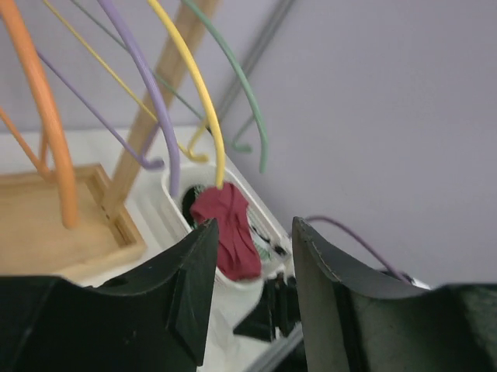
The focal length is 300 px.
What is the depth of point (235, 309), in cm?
68.9
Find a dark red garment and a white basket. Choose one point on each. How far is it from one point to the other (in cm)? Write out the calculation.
Dark red garment: pixel (238, 261), depth ≈ 70.7 cm
White basket: pixel (194, 173), depth ≈ 82.2 cm
Difference in the image plane ≈ 24.3 cm
Depth difference = 82.2 - 70.7 = 11.5 cm
Distance = sqrt(difference in the image plane^2 + depth difference^2) = sqrt(24.3^2 + 11.5^2) = 26.9 cm
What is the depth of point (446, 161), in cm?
69.2
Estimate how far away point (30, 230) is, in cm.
56.3
